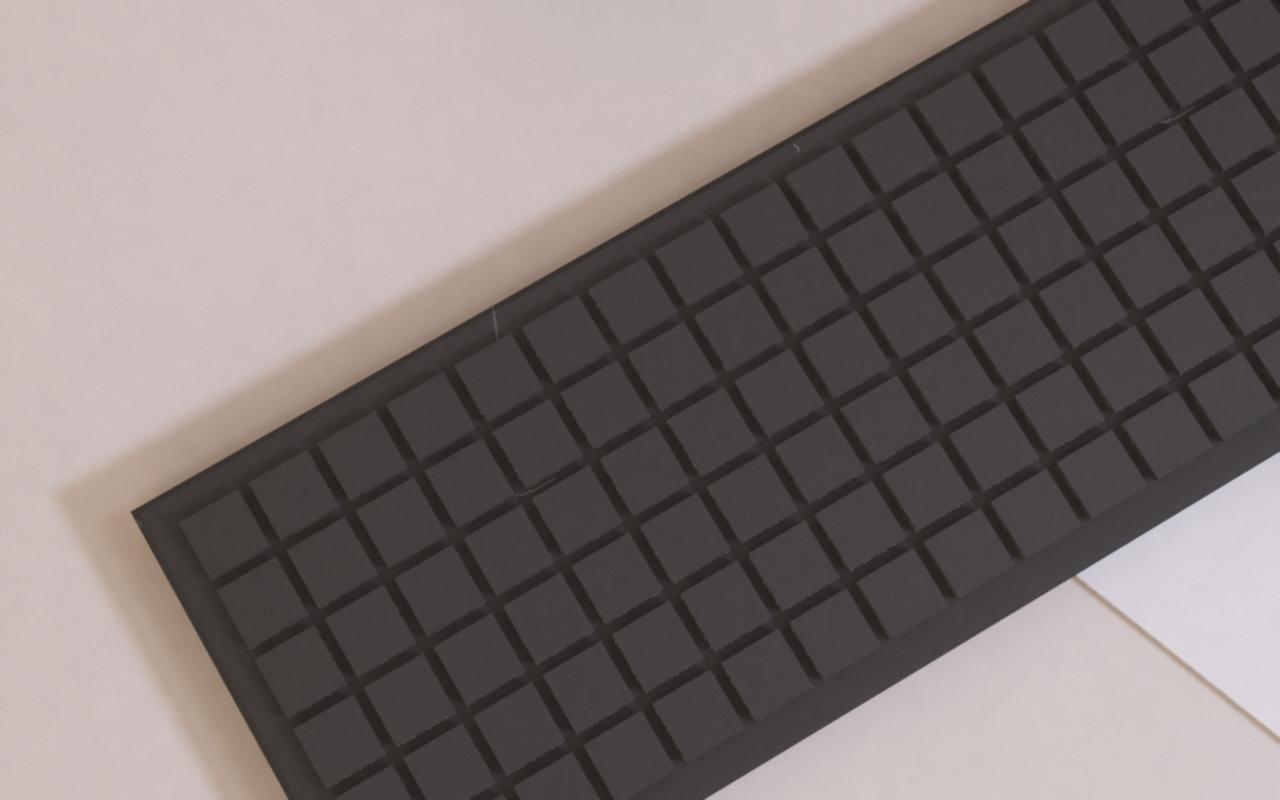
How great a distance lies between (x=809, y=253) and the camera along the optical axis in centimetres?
51.2

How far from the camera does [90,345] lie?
0.526 meters

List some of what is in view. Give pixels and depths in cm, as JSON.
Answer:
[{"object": "keyboard", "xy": [770, 430], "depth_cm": 50.4}]

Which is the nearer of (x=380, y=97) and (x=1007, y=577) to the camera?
(x=1007, y=577)

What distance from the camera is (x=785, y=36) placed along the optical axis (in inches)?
21.39

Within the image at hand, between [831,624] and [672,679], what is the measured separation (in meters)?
0.040

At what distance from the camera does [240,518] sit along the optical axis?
0.498 metres

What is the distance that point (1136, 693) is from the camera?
1.677 ft

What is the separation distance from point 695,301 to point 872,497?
6.5cm

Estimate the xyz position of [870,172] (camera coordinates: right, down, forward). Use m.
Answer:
(0.058, -0.057, 0.518)

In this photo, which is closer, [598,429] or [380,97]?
[598,429]

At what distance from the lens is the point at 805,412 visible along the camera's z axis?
19.86 inches

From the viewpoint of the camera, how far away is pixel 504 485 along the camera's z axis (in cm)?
50.0

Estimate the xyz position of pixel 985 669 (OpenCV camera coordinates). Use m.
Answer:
(0.085, 0.067, 0.512)

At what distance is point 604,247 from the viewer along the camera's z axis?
51.6 centimetres

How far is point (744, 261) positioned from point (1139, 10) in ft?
0.393

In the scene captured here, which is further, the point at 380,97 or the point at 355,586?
the point at 380,97

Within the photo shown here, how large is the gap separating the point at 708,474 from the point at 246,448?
0.113 metres
